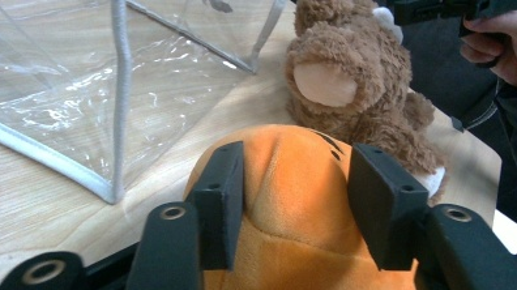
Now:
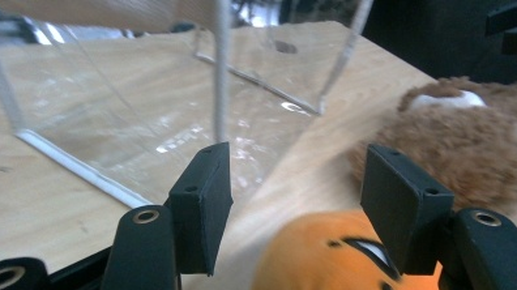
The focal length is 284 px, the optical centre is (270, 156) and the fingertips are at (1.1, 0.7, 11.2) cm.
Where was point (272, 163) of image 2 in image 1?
[198, 115]
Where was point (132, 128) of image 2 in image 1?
[31, 63]
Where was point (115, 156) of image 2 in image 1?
[2, 92]
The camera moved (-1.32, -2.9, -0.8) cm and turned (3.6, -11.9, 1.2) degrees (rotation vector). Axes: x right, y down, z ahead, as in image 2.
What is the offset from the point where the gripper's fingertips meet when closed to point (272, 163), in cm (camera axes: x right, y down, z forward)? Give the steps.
In image 1: (198, 115)
Lens distortion: small
Corrected for the turn = (198, 115) rotated by (-3.6, 11.9, -1.2) degrees = (258, 135)
Parallax in y = 135 - 163 = -28 px
Pixels from centre = 135 - 156 = -21 px
Depth = (focal length * move down - pixels from centre * move ahead) / parallax = (284 * (-2.9) - (-21) * (-0.8)) / (-28) = (-823.6 - 16.8) / (-28) = -840.4 / (-28) = 30.0 cm
Right of the camera = (x - centre x) * depth / focal length = (272 - 270) * 30.0 / 284 = 0.2 cm
Down from the camera = (y - centre y) * depth / focal length = (163 - 156) * 30.0 / 284 = 0.7 cm
From the fingertips = (right, down, depth) - fingertips = (0.2, 0.7, 30.0) - (1.1, 0.7, 11.2) = (-0.9, 0.0, 18.8) cm
Between the fingers? no
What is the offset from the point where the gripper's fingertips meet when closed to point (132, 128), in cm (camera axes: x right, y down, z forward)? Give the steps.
In image 1: (31, 63)
Lens distortion: small
Corrected for the turn = (31, 63) rotated by (-3.6, 11.9, -1.2) degrees = (119, 97)
Parallax in y = 97 - 128 = -31 px
Pixels from centre = 97 - 156 = -59 px
Depth = (focal length * move down - pixels from centre * move ahead) / parallax = (284 * (-2.9) - (-59) * (-0.8)) / (-31) = (-823.6 - 47.2) / (-31) = -870.8 / (-31) = 28.1 cm
Right of the camera = (x - centre x) * depth / focal length = (132 - 270) * 28.1 / 284 = -13.7 cm
Down from the camera = (y - centre y) * depth / focal length = (128 - 156) * 28.1 / 284 = -2.8 cm
From the fingertips = (right, down, depth) - fingertips = (-13.7, -2.8, 28.1) - (1.1, 0.7, 11.2) = (-14.8, -3.5, 16.9) cm
Between the fingers? no
